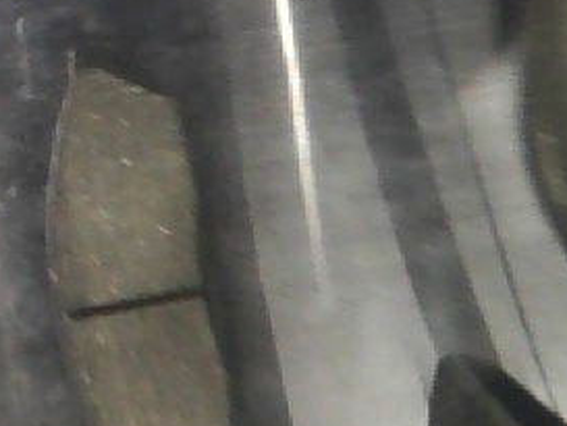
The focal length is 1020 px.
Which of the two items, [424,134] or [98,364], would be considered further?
[424,134]

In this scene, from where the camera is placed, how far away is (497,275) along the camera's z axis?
0.821 ft

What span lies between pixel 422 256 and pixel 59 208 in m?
0.086

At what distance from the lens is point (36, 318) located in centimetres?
23.1

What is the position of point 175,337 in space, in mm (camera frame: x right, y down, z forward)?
(-24, 28, 227)

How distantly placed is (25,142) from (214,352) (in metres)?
0.065

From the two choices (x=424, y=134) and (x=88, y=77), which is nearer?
(x=88, y=77)

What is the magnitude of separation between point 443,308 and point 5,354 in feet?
0.336

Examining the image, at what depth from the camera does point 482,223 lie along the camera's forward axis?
251 millimetres

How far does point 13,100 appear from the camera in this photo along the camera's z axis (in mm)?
234

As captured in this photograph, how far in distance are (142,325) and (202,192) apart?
0.035m

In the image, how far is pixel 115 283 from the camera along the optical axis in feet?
0.741

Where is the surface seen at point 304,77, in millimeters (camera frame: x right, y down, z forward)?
(5, -32, 246)

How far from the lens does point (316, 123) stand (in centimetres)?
24.6

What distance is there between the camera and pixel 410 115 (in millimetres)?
250

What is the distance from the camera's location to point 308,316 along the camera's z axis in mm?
242

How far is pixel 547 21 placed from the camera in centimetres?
25.4

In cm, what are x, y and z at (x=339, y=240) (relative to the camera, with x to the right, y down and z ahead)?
(1.3, 0.6, 24.4)

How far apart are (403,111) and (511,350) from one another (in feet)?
0.203

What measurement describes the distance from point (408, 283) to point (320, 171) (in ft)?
0.109
